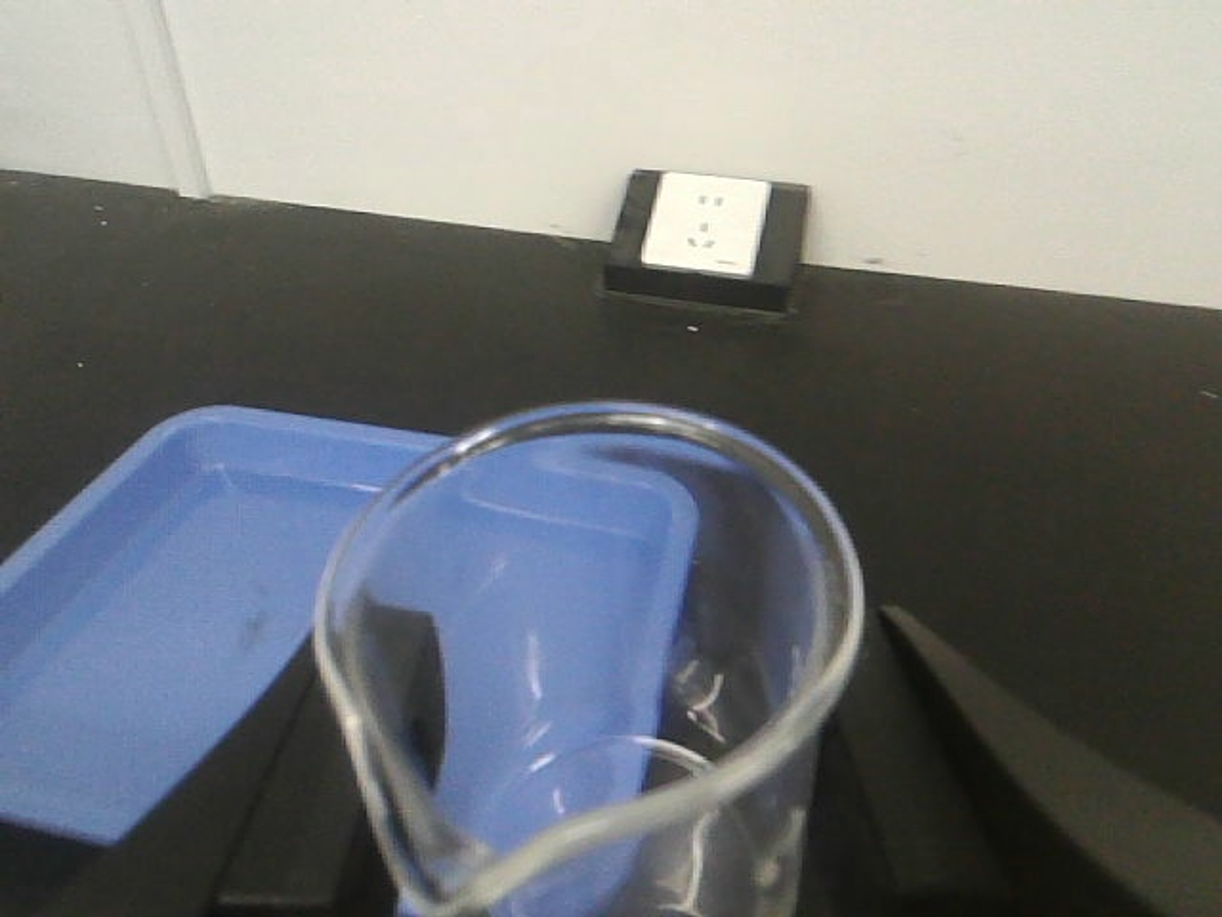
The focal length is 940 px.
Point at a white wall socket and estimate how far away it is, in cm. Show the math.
Position in the image: (707, 220)
Endpoints: (649, 216), (761, 230)
Apparent span = √((761 − 649)² + (230 − 216)²) = 113 px
Real span ≈ 8.9 cm
Distance = focal length × real span / apparent span = 940 × 8.9 / 113 = 74.0 cm
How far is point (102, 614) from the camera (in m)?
0.47
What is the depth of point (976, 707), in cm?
8.9
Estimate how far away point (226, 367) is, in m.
0.67
